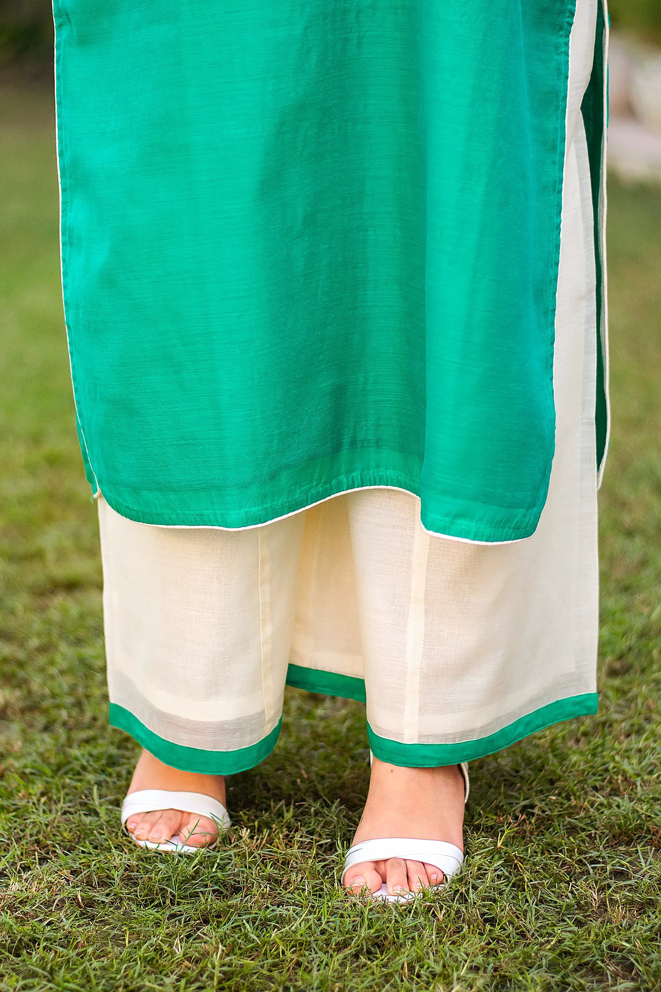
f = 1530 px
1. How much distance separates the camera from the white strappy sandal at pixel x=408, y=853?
I'd say 127.1cm.
